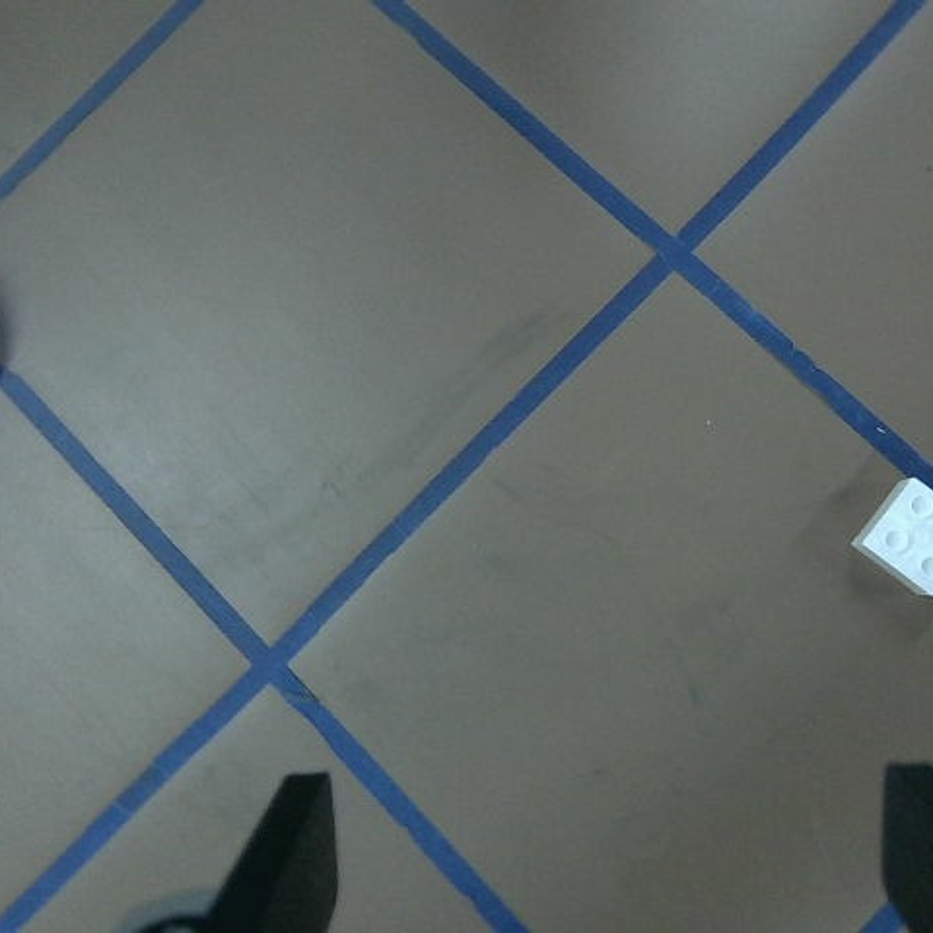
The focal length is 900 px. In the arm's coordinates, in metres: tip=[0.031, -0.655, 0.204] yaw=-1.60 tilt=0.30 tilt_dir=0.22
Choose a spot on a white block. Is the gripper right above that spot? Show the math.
White block: at (918, 535)
Spot straight below the gripper: (610, 701)
Gap right in the image ~ 0.115 m
Gap up in the image ~ 0.058 m
Image right, in the arm's axes = (cos(yaw), sin(yaw)) = (cos(-1.60), sin(-1.60)) = (-0.029, -1.000)
Image up, in the arm's axes = (-sin(yaw), cos(yaw)) = (1.000, -0.029)
Move = gap right * image right + gap up * image up = 0.115 * (-0.029, -1.000) + 0.058 * (1.000, -0.029) = (0.055, -0.117) m
Target = tip + move = (0.031, -0.655) + (0.055, -0.117) = (0.086, -0.772) m
Distance to move = sqrt(0.055**2 + (-0.117)**2) = 0.129 m
Lined up (within 0.02 m)? 0.129 >= 0.02, so no
